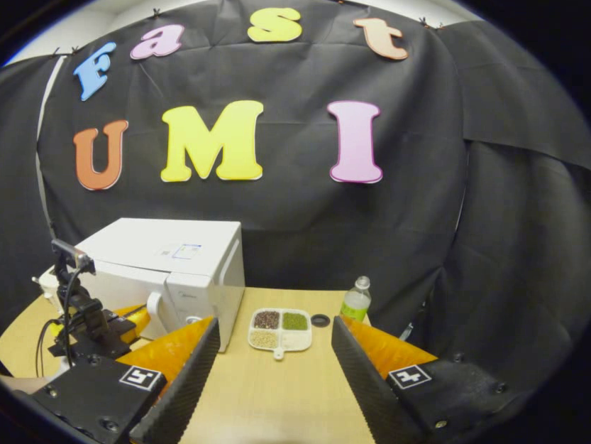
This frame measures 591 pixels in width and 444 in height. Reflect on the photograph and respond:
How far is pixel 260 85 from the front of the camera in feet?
2.050

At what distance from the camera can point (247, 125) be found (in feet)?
2.203

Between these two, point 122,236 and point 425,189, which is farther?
point 425,189

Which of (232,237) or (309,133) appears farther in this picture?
(309,133)

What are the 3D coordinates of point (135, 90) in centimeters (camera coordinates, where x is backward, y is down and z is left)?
(-55.1, -58.8, 58.0)

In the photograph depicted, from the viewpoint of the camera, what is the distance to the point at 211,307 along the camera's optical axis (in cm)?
36.0

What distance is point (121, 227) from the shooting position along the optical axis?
54.4 centimetres

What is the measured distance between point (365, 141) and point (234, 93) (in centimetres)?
46.7

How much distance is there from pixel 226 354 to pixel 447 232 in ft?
2.942

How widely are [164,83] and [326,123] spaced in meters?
0.612

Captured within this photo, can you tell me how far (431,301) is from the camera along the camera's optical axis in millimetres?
851

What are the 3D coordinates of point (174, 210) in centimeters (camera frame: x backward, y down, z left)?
(-74.4, -5.2, 43.8)

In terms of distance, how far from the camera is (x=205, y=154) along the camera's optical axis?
27.39 inches

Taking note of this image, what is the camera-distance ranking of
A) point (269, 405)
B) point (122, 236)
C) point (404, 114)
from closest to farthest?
point (269, 405) < point (122, 236) < point (404, 114)

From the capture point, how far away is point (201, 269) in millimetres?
376

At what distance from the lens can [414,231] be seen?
771 mm

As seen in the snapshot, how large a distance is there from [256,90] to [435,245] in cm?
92.3

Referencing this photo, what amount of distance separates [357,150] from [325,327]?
0.605 m

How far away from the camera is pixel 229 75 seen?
0.600 metres

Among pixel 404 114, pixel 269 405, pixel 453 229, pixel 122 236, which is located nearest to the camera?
pixel 269 405

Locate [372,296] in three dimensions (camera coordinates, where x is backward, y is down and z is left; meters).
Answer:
(-0.879, 0.352, -0.334)

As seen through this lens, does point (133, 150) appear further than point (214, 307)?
Yes

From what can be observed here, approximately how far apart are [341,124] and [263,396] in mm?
844
